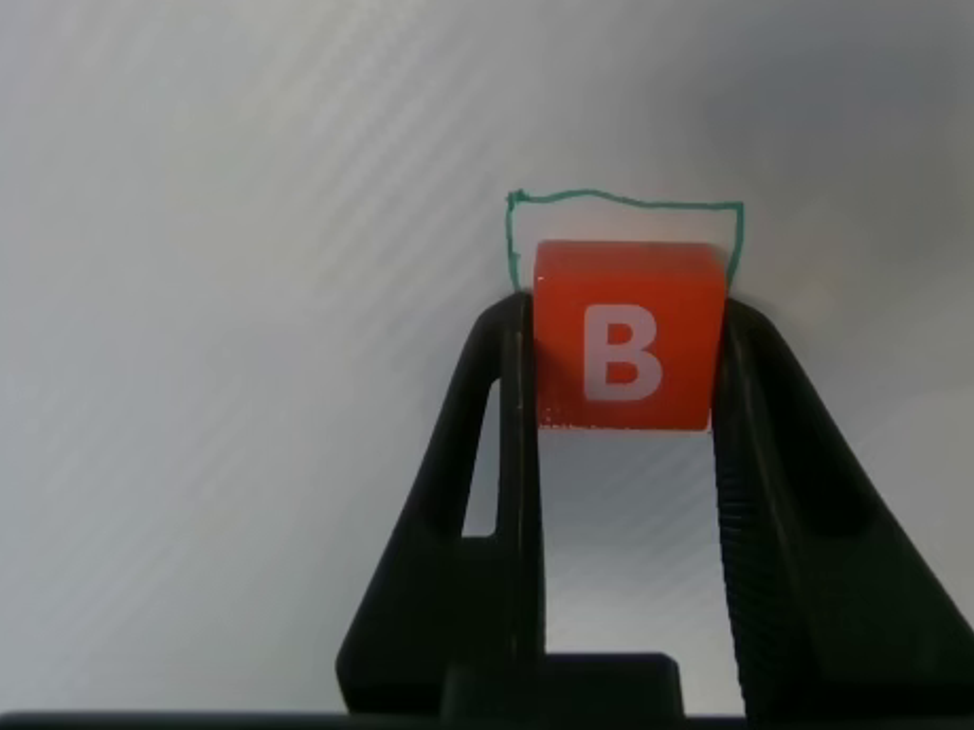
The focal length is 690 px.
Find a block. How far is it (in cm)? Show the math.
Location: (629, 297)
Opposite edges: (629, 242), (629, 428)
Apparent span = 428 - 242 = 186 px
Real span ~ 3.1 cm
Depth = focal length * real span / apparent span = 690 * 3.1 / 186 = 11.5 cm
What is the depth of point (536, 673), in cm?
6.1
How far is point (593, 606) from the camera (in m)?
0.157
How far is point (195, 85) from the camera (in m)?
0.107
